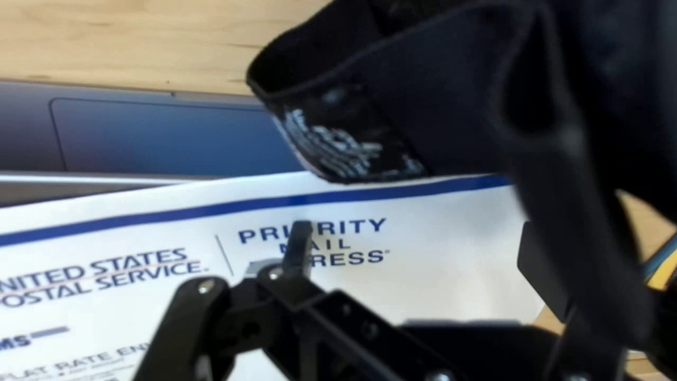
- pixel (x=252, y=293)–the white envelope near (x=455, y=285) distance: 12.2 centimetres.
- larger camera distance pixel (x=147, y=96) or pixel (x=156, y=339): Pixel (x=147, y=96).
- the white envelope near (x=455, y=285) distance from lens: 20.0 centimetres.
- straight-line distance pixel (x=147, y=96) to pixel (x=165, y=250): 7.6 centimetres.
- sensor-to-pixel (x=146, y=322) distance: 18.0 centimetres.
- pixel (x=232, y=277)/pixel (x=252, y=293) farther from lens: Pixel (x=232, y=277).
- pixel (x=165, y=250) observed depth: 15.9 centimetres.
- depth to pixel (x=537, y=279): 14.5 centimetres.
